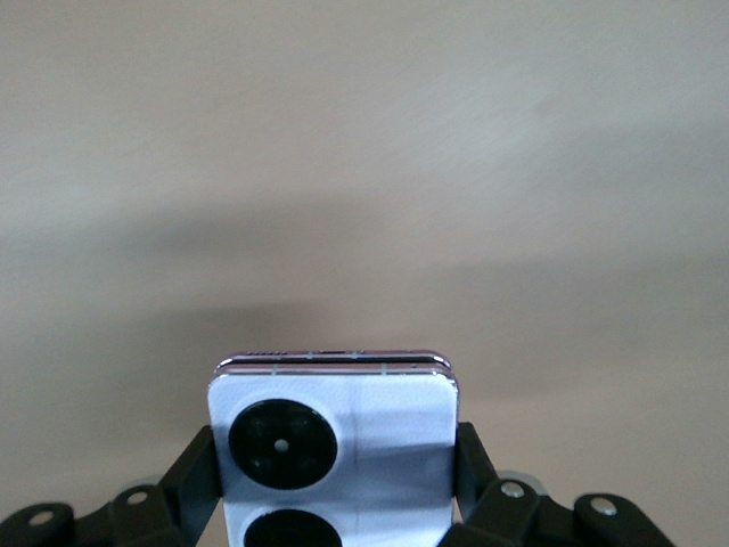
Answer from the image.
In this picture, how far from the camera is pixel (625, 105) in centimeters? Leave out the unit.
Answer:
26.3
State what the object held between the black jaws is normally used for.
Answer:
It is normally used for making calls, sending messages and taking photos.
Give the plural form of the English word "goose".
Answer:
The plural of "goose" is "geese".
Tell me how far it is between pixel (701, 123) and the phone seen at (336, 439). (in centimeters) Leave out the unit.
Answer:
28.8
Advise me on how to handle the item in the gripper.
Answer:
Grip gently and avoid scratching the lenses.
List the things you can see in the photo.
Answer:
A pale phone with two dark round camera lenses is held by black gripper jaws against a plain greyish-beige surface.
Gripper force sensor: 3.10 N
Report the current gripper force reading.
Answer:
The gripper force sensor reads 3.10 N.
